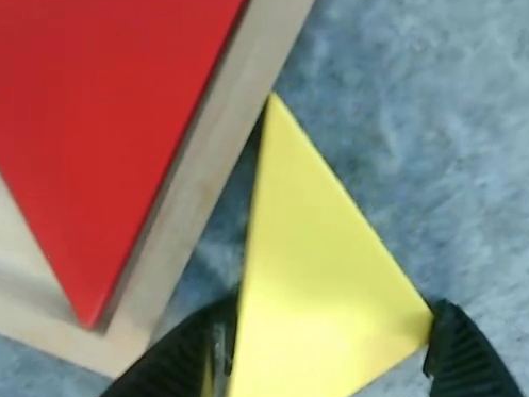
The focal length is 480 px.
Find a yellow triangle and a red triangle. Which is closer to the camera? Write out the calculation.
Yellow triangle: at (332, 313), depth: about 10.8 cm
Red triangle: at (79, 68), depth: about 8.7 cm
Compare the depths: 8.7 < 10.8
Closer to the camera: red triangle
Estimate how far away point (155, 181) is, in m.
0.10
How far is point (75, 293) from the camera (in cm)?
10.6
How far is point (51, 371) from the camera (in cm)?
12.2
